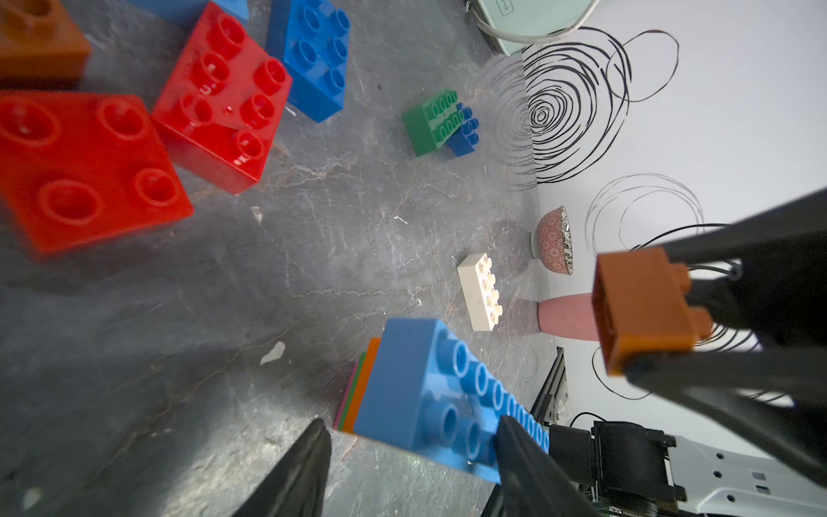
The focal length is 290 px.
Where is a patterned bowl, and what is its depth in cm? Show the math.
Pixel: (552, 235)
Edges: (548, 212), (553, 271)
Span in pixels = √((553 − 548)² + (271 − 212)²) = 59 px
Actual span ≈ 9.6 cm
Depth = focal length × actual span ÷ span in pixels = 290 × 9.6 ÷ 59 = 47.2 cm
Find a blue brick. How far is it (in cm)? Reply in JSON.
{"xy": [434, 403], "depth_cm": 7.5}
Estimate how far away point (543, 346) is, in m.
0.530
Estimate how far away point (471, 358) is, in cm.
9.4
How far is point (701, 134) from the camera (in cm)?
53.4
